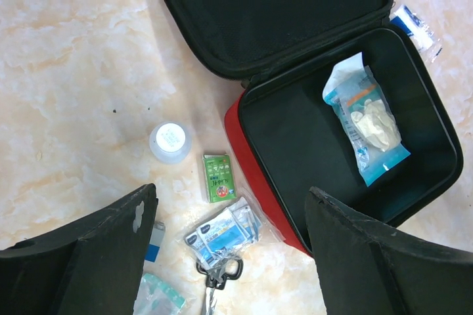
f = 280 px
> In the image, to move the kit to the white bottle, is the direction down or up?
down
> Tell me if the kit is on the right or left side of the gripper as shown in the photo.
right
> Is the small green box at (220, 183) close enough for the gripper's fingertips, given they can travel 50 cm at most?
yes
> Based on this photo, does the end effector appear right of the white bottle?
yes
